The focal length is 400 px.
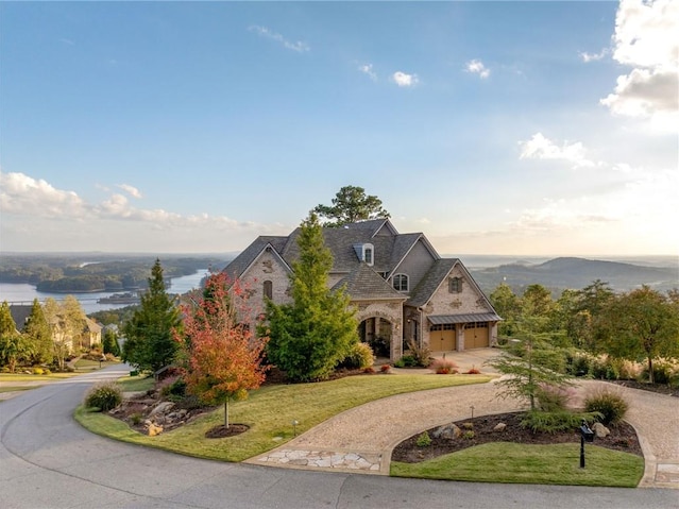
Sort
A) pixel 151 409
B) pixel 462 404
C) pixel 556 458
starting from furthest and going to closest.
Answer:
pixel 151 409 > pixel 462 404 > pixel 556 458

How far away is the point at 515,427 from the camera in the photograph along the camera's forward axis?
12.1 m

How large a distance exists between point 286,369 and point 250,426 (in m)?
6.24

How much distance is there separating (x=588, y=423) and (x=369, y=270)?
16101 mm

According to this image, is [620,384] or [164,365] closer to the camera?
[620,384]

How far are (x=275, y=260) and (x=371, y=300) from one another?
800cm

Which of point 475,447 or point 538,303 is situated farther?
point 538,303

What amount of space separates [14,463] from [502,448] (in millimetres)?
14253

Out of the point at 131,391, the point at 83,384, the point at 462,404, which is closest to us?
the point at 462,404

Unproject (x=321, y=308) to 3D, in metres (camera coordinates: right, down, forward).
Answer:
(-0.92, 2.77, 20.45)

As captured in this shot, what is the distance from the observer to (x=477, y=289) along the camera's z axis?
30.2 metres

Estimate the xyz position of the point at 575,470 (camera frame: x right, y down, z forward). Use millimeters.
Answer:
(5494, 5032, 9379)

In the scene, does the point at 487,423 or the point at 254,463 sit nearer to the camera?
the point at 254,463

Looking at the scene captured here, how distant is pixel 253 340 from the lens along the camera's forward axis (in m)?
20.3

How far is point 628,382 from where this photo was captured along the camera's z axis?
724 inches

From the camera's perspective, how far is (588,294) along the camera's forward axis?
3209cm

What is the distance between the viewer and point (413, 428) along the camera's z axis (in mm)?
12655

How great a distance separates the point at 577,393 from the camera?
1481 centimetres

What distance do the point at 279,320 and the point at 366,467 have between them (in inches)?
427

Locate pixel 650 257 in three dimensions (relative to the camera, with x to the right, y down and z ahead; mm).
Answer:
(52447, 592, 67885)

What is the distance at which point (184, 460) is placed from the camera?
441 inches

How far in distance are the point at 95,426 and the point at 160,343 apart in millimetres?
9946

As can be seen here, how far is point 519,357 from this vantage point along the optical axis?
12951mm
